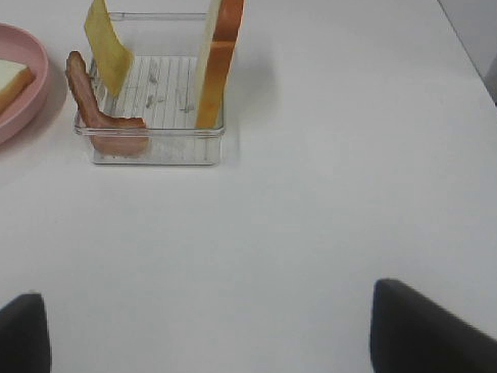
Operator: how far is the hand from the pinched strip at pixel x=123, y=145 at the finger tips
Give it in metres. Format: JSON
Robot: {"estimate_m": 0.355}
